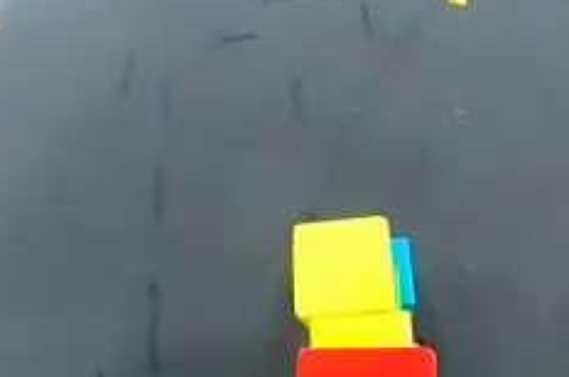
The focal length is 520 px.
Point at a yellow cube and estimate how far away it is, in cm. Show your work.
Pixel: (344, 260)
Opposite edges: (293, 274), (393, 261)
Apparent size = √((393 − 293)² + (274 − 261)²) = 101 px
True size ≈ 3.1 cm
Distance from the camera = focal length × true size ÷ apparent size = 520 × 3.1 ÷ 101 = 16.0 cm
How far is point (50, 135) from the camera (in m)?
0.300
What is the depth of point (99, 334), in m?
0.242
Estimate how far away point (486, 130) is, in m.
0.278
